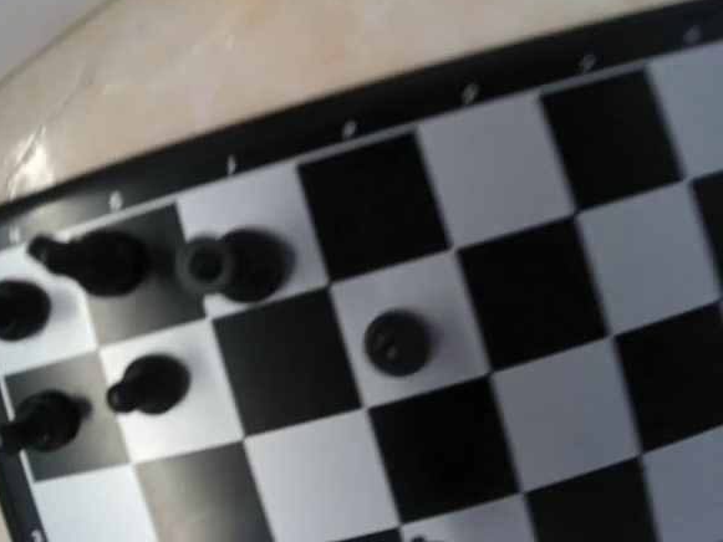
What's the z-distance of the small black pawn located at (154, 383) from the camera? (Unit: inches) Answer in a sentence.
In this image, the depth of the small black pawn located at (154, 383) is roughly 5.9 in.
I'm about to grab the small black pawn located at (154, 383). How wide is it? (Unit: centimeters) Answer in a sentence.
The width of the small black pawn located at (154, 383) is 1.4 cm.
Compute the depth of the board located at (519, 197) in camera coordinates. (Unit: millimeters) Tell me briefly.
The board located at (519, 197) sits 151 mm from the camera.
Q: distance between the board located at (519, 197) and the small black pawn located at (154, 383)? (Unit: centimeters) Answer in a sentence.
Going straight from the board located at (519, 197) to the small black pawn located at (154, 383) covers 10.0 cm.
